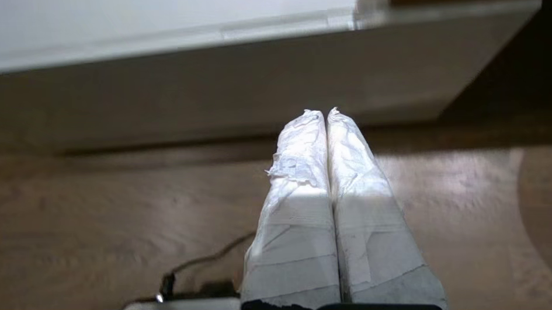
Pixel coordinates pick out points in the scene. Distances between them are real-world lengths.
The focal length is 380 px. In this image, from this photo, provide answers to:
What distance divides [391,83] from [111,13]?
0.409m

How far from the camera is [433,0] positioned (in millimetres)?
384

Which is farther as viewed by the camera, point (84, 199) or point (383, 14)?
point (84, 199)

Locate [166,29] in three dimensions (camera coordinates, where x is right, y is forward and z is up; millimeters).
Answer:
(-126, 435, 145)

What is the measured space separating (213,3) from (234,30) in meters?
0.040

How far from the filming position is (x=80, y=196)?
3.593ft

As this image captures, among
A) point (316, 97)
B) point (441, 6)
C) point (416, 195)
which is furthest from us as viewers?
point (416, 195)

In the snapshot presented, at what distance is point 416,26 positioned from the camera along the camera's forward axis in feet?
1.363

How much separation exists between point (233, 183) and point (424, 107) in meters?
0.522

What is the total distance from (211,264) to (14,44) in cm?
68.4

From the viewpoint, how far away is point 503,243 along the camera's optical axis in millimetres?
861

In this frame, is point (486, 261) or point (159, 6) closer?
point (159, 6)

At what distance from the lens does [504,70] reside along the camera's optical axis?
3.008 feet

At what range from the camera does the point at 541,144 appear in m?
0.877

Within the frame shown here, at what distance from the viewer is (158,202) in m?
1.046

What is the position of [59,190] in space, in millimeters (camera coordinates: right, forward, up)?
(-625, 1112, -101)

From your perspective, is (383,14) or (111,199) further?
(111,199)

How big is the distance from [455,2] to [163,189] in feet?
2.843

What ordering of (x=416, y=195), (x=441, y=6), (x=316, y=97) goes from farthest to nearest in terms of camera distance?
(x=416, y=195) > (x=316, y=97) > (x=441, y=6)

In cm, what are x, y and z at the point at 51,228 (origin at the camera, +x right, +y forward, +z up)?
(-63.9, 109.8, -20.9)

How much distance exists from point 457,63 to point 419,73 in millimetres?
54

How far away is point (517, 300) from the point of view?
2.749ft

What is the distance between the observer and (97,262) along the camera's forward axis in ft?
3.455
